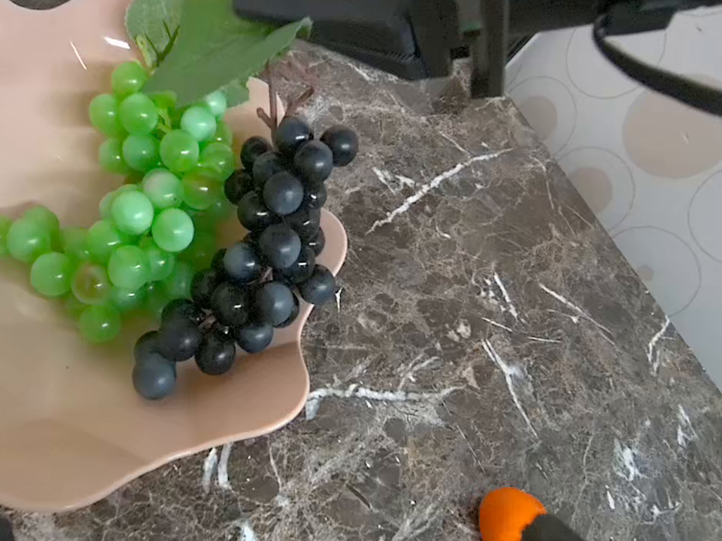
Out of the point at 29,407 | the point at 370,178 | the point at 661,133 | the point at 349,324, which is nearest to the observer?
the point at 29,407

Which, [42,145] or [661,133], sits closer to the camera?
[42,145]

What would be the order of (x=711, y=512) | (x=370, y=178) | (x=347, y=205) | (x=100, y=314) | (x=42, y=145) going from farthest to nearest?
(x=711, y=512)
(x=370, y=178)
(x=347, y=205)
(x=42, y=145)
(x=100, y=314)

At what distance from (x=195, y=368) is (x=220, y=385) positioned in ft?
0.064

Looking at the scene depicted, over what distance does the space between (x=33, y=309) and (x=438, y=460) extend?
245mm

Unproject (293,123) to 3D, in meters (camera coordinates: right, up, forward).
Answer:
(-0.034, 0.067, 0.248)

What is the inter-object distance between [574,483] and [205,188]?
0.322 meters

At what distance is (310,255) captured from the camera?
0.242m

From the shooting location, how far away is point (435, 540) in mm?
305

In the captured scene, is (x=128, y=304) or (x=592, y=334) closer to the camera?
(x=128, y=304)

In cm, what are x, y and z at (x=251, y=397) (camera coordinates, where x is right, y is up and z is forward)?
(-4.8, -5.0, 21.5)

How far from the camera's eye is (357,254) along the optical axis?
380mm

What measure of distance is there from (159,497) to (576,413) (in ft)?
1.075

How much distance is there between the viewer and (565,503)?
14.99 inches

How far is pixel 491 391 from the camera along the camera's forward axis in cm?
39.4

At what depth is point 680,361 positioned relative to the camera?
22.67 inches

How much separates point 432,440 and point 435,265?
137 mm

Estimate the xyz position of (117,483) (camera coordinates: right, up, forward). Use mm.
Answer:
(-82, -66, 162)

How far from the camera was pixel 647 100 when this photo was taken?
2.148ft

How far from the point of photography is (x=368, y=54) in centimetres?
19.5

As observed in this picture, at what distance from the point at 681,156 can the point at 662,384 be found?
0.255 meters

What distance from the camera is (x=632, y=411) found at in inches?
18.98
